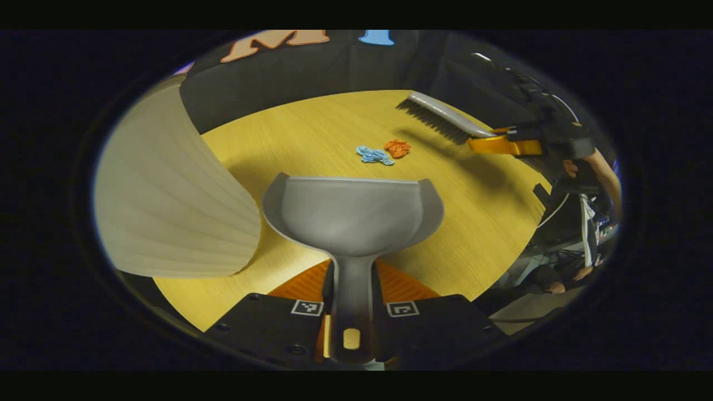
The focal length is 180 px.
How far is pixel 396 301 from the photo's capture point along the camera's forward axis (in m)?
0.080

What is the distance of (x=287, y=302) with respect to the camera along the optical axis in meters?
0.070

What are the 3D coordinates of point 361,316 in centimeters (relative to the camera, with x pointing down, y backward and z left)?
(8.4, -9.3, -0.4)

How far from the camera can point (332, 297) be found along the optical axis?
0.328 feet

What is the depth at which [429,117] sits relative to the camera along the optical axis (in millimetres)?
273

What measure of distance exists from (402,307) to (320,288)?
50 mm

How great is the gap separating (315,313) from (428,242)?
0.700ft

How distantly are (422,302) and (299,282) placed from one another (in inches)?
2.93

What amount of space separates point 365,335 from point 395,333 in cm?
4.4

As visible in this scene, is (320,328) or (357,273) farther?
(357,273)

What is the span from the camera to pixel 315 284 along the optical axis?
9.6cm

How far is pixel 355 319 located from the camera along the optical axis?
0.090m

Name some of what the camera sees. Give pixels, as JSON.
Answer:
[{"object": "pale ribbed garbage bin", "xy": [167, 200]}, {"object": "grey dustpan", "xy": [351, 215]}, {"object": "orange crumpled scrap", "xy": [397, 147]}, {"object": "blue crumpled scrap", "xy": [375, 155]}, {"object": "yellow desktop", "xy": [479, 211]}, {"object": "broom", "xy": [439, 116]}]

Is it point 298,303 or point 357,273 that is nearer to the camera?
point 298,303

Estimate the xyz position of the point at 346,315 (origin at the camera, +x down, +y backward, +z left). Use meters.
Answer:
(0.084, -0.093, 0.007)

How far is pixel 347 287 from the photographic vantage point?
112mm

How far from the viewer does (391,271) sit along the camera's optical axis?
0.118 metres
